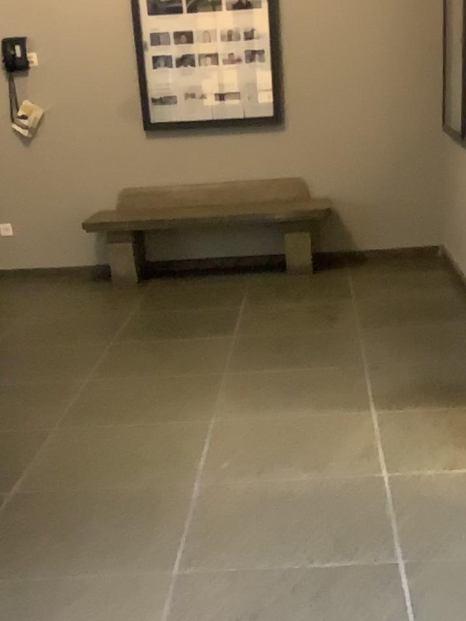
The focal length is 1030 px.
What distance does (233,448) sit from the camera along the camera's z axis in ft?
13.3

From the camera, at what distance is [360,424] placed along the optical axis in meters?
4.19

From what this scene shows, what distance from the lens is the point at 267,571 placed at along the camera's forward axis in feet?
10.0

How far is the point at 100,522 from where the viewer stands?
11.4 ft

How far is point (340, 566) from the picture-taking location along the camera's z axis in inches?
120

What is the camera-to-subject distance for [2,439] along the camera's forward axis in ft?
14.2
